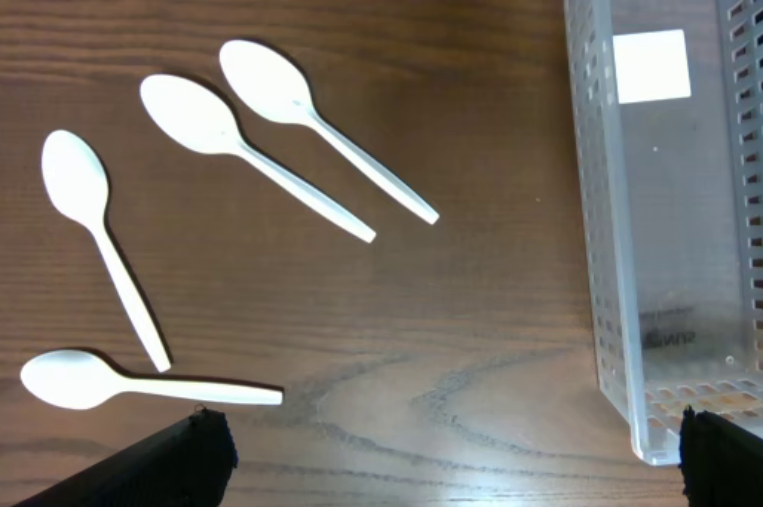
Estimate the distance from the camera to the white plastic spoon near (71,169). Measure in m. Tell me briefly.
0.306 meters or so.
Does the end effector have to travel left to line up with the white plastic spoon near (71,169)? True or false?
true
